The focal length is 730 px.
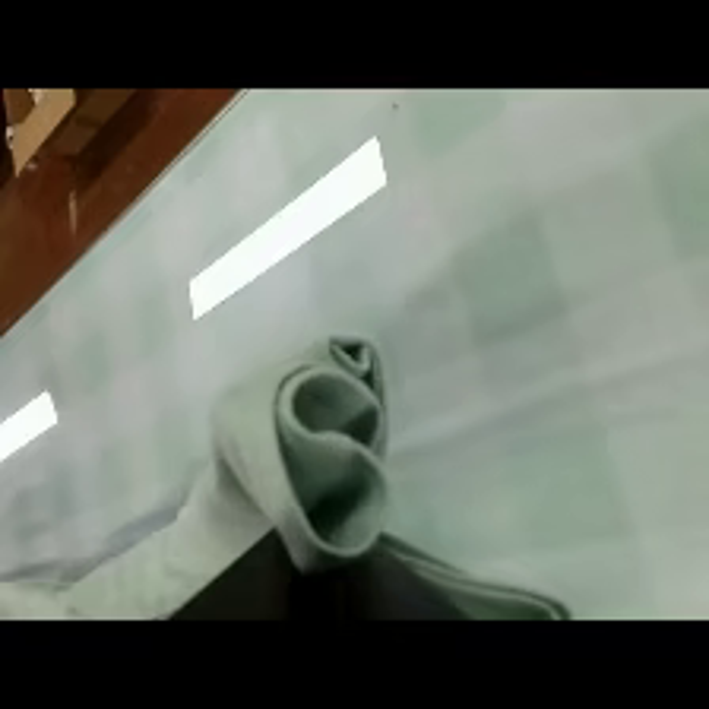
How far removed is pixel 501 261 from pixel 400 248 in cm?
4.9

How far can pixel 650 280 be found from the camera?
0.732 ft

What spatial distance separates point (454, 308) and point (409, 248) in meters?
0.034

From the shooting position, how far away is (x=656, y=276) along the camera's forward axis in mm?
222

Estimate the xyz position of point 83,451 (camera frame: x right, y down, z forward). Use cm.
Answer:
(-15.4, 3.9, 49.8)

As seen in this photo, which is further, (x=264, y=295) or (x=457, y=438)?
(x=264, y=295)

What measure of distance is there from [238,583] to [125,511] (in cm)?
33.0

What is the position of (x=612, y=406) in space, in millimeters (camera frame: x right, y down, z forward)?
(98, 4, 233)

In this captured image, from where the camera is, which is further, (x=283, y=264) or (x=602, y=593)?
(x=283, y=264)

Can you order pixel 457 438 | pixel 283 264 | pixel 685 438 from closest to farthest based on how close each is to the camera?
pixel 685 438, pixel 457 438, pixel 283 264

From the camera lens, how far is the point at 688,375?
0.216 m

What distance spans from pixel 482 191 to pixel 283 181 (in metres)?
0.118

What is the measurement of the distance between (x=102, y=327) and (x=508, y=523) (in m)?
0.322

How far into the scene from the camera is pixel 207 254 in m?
0.401

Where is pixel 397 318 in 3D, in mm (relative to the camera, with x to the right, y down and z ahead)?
(37, -32, 300)

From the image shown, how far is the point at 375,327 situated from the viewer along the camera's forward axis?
1.013 ft

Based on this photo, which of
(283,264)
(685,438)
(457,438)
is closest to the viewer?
(685,438)

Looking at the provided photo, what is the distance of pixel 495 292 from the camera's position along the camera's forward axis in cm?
26.5

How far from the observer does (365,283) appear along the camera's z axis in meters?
0.313

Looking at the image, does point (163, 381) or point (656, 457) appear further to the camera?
point (163, 381)

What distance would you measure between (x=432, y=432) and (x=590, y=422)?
0.065 m

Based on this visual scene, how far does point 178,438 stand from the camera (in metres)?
0.416

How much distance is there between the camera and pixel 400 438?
0.298 m
